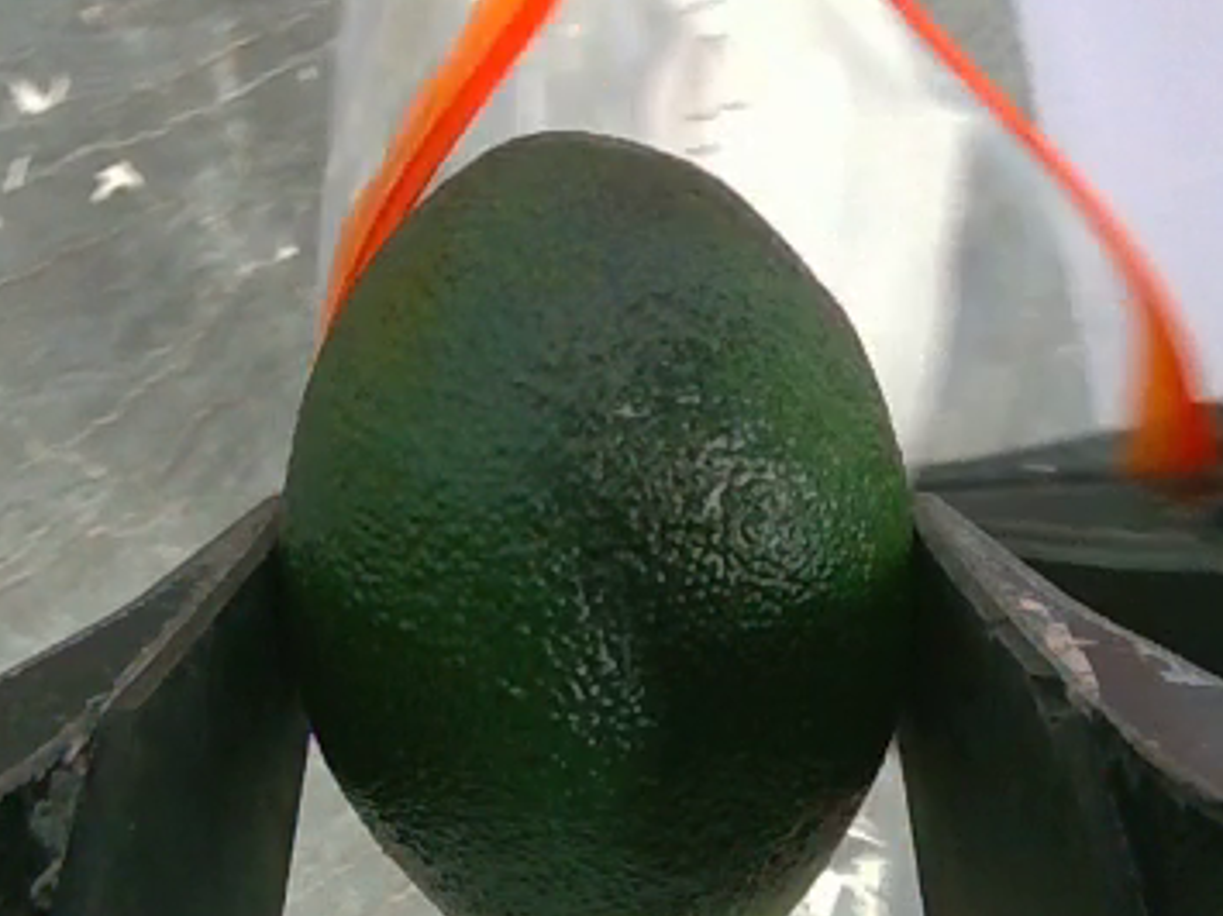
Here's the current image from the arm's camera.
Input: How much jaw opening does the dark green fruit require, in m? Digits only.
Output: 0.061
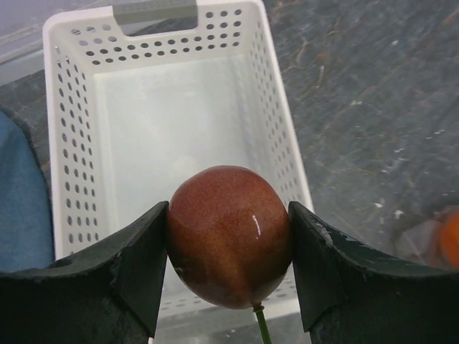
Input: How much jaw opening does the brown round fruit require, in m? Digits only.
Output: 0.053
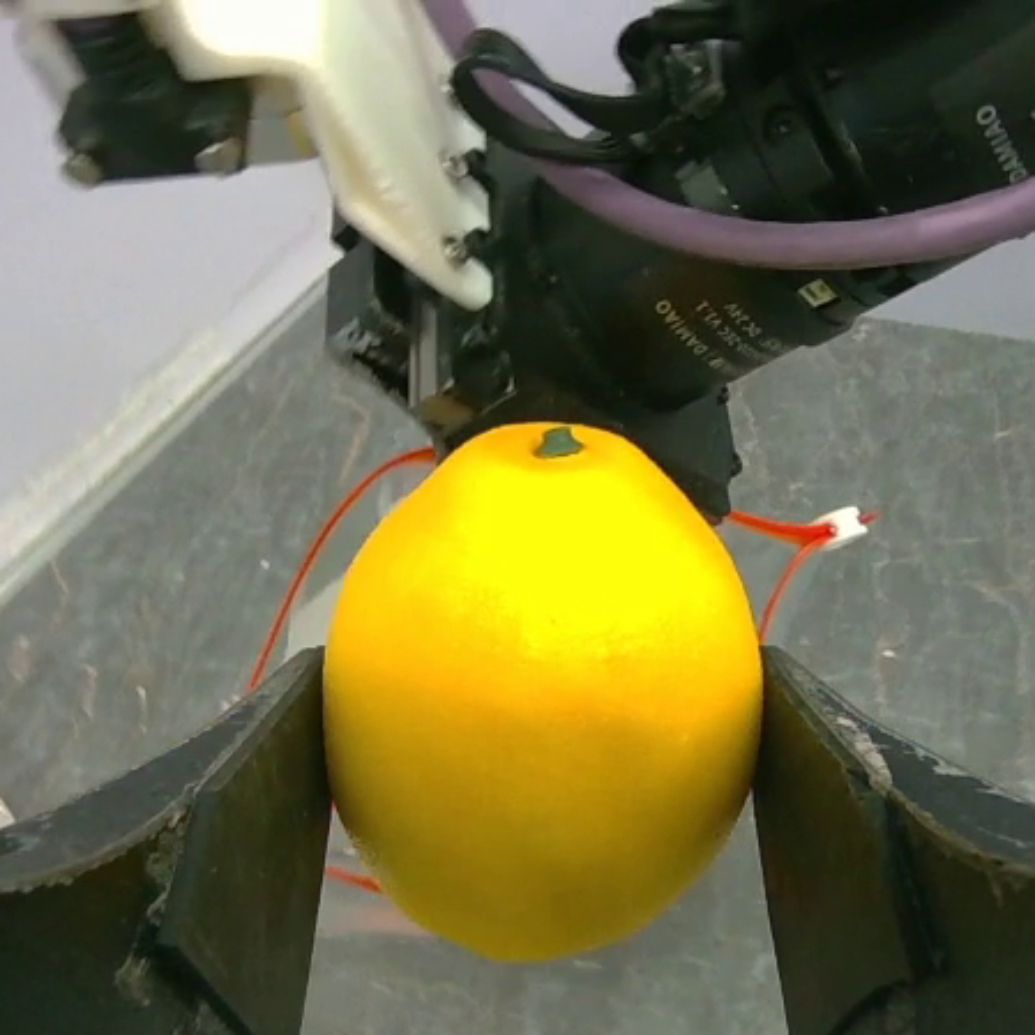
Input: How much jaw opening does the yellow fruit require, in m? Digits only.
Output: 0.058
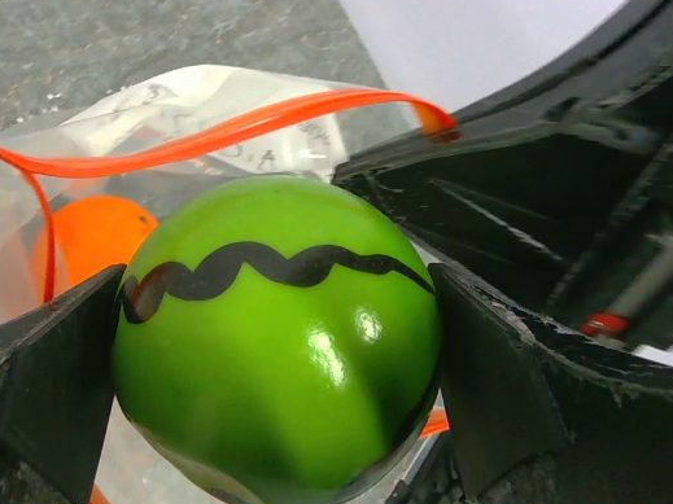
Input: How much jaw opening does the dark green toy fruit require, in m? Digits only.
Output: 0.072
